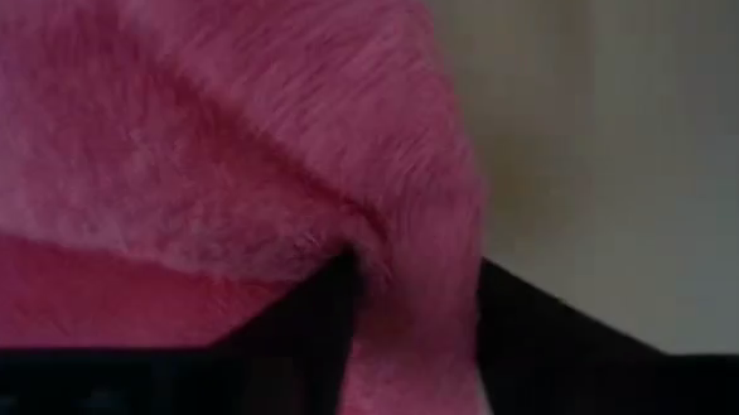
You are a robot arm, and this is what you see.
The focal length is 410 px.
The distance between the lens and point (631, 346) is 60 millimetres.
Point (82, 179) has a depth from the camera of 102 millimetres.
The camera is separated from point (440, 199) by 102 millimetres.
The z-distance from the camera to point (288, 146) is 101 millimetres.
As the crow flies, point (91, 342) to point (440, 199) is 103 millimetres.
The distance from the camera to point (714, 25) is 100 millimetres.
